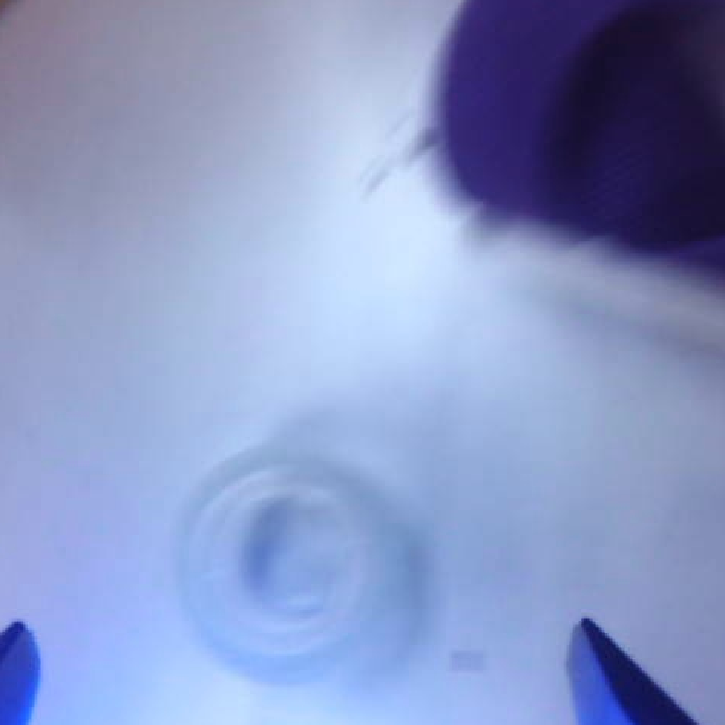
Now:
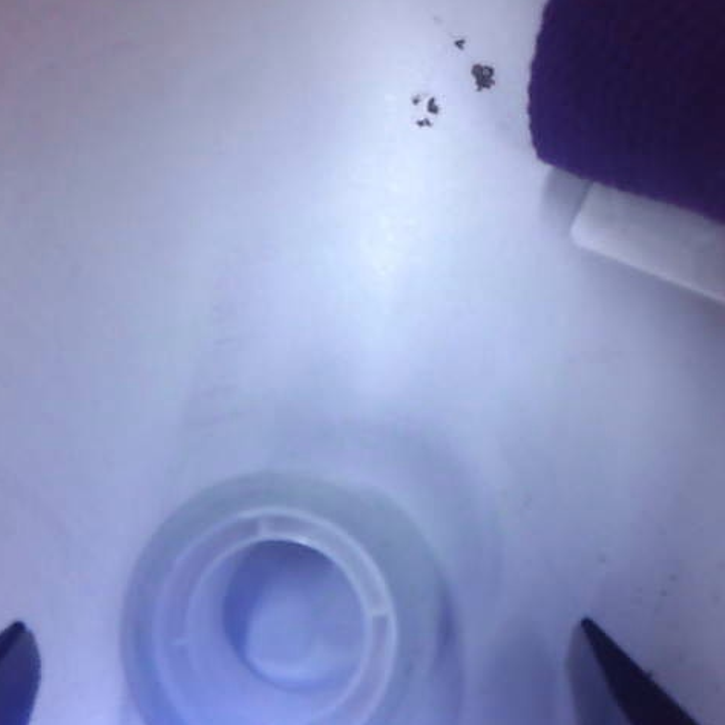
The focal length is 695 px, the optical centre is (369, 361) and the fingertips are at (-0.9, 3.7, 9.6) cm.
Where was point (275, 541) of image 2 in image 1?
[281, 495]
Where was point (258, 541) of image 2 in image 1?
[268, 496]
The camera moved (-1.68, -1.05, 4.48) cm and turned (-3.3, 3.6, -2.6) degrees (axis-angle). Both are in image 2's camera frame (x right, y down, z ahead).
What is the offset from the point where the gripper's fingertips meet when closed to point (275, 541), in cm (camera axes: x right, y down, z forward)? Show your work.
Same point in image 1: (281, 495)
Lens distortion: small
With the camera's turn undone = (281, 495) rotated by (3.3, -3.6, 2.6) degrees = (232, 450)
Parallax in y = 450 − 541 = -91 px
Pixels from centre = 450 − 361 = 89 px
Depth = (focal length × move down − pixels from centre × move ahead) / parallax = (695 × (-1.05) − 89 × 4.48) / (-91) = (-729.75 − 398.72) / (-91) = -1128.47 / (-91) = 12.4 cm
Right of the camera = (x − centre x) × depth / focal length = (275 − 369) × 12.4 / 695 = -1.7 cm
Down from the camera = (y − centre y) × depth / focal length = (541 − 361) × 12.4 / 695 = 3.2 cm
Offset = (right, down, depth) − fingertips = (-1.7, 3.2, 12.4) − (-0.9, 3.7, 9.6) = (-0.8, -0.5, 2.8) cm
Between the fingers? no
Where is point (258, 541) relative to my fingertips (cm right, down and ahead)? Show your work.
Same point in image 1: (268, 496)
Lens distortion: small
With the camera's turn undone = (268, 496) rotated by (3.3, -3.6, 2.6) degrees = (219, 450)
Parallax in y = 450 − 541 = -91 px
Pixels from centre = 450 − 361 = 89 px
Depth = (focal length × move down − pixels from centre × move ahead) / parallax = (695 × (-1.05) − 89 × 4.48) / (-91) = (-729.75 − 398.72) / (-91) = -1128.47 / (-91) = 12.4 cm
Right of the camera = (x − centre x) × depth / focal length = (258 − 369) × 12.4 / 695 = -2.0 cm
Down from the camera = (y − centre y) × depth / focal length = (541 − 361) × 12.4 / 695 = 3.2 cm
Offset = (right, down, depth) − fingertips = (-2.0, 3.2, 12.4) − (-0.9, 3.7, 9.6) = (-1.1, -0.5, 2.8) cm
Between the fingers? no
